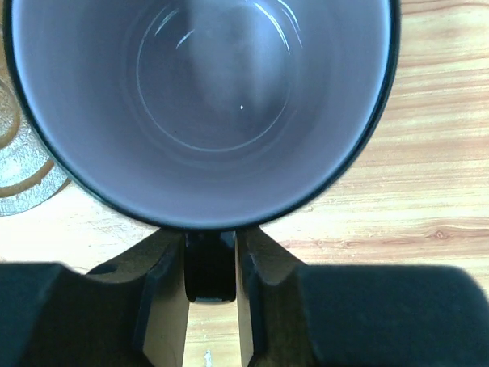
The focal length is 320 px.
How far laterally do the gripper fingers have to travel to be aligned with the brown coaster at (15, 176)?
Left by 10.6 centimetres
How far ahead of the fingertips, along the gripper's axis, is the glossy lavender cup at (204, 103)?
3.6 centimetres
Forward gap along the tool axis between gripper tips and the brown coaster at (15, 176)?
2.3 centimetres
